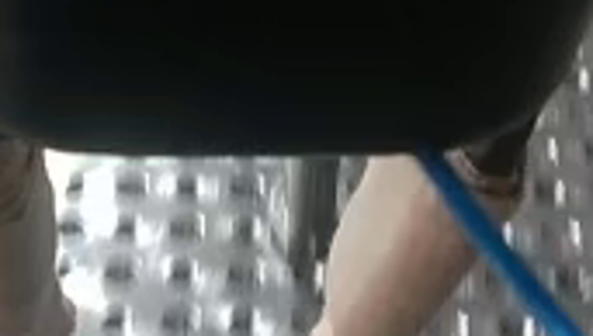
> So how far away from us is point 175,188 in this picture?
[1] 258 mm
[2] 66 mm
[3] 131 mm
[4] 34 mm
[1]
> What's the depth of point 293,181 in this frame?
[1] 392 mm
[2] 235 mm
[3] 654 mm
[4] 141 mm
[2]
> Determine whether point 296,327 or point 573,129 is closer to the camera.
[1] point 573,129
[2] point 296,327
[2]
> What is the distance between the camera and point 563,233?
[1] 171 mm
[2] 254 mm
[2]
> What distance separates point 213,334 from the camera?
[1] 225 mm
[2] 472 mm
[1]
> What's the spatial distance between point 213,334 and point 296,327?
18 mm.
